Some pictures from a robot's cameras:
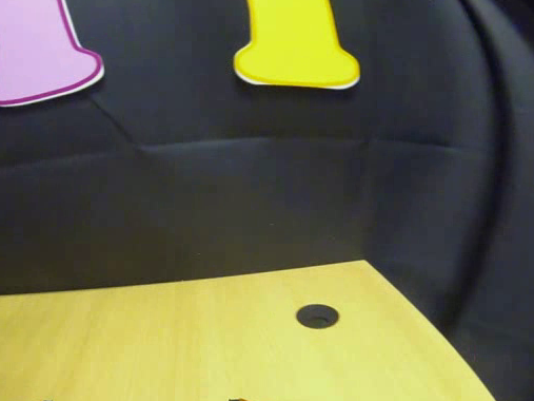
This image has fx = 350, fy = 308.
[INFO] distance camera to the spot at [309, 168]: 46.8 cm
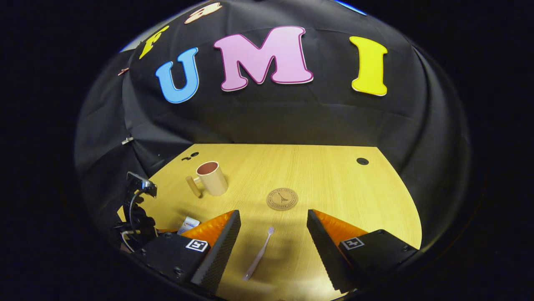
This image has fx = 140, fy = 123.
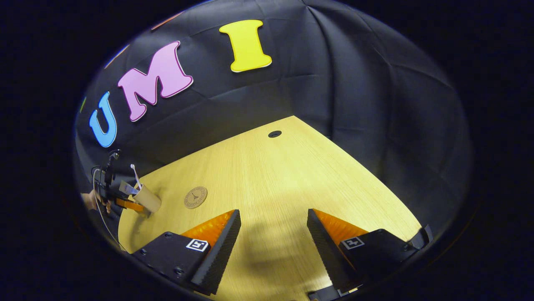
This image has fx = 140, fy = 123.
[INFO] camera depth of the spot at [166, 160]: 60.5 cm
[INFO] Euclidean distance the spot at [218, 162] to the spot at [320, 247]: 45.5 cm
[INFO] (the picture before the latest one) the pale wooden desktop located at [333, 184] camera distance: 38.9 cm
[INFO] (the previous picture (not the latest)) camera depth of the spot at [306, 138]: 60.1 cm
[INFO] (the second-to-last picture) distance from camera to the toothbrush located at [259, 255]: 21.4 cm
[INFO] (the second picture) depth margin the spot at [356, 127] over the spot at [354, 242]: 43.3 cm
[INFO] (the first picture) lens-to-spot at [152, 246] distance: 45.7 cm
